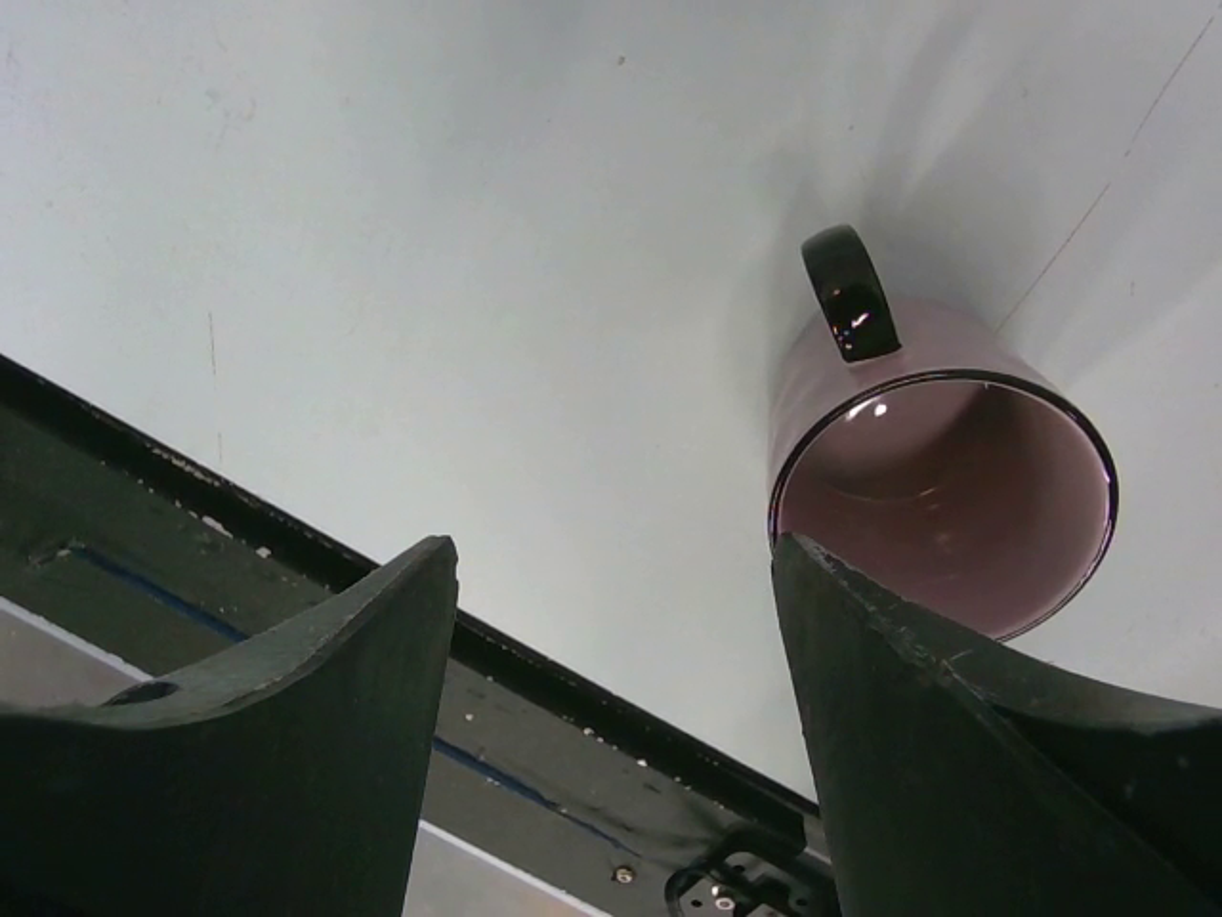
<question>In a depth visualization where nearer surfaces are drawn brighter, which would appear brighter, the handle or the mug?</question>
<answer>The handle</answer>
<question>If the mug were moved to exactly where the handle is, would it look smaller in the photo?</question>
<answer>No</answer>
